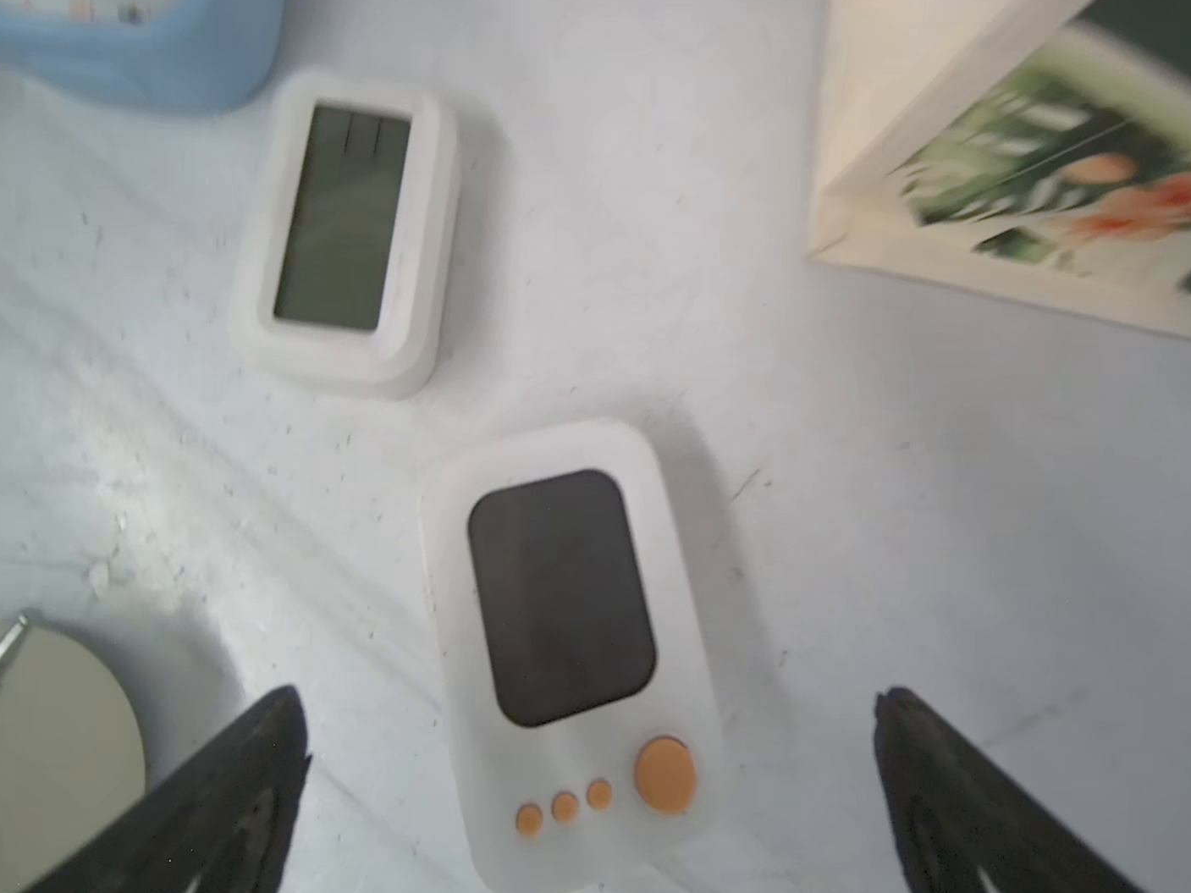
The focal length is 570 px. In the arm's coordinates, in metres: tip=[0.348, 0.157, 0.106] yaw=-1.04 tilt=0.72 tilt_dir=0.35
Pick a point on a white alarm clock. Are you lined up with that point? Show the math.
White alarm clock: pixel (572, 634)
Going straight down, the gripper lands at: (561, 659)
Gap right in the image: about 0.003 m
Gap up in the image: about 0.005 m
Image right, in the arm's axes = (cos(yaw), sin(yaw)) = (cos(-1.04), sin(-1.04)) = (0.506, -0.862)
Image up, in the arm's axes = (-sin(yaw), cos(yaw)) = (0.862, 0.506)
Move = gap right * image right + gap up * image up = 0.003 * (0.506, -0.862) + 0.005 * (0.862, 0.506) = (0.006, 0.000) m
Goal = tip + move = (0.348, 0.157) + (0.006, 0.000) = (0.354, 0.157) m
Distance to move = sqrt(0.006^2 + 0.000^2) = 0.006 m
Lined up (within 0.02 m)? 0.006 < 0.02, so yes
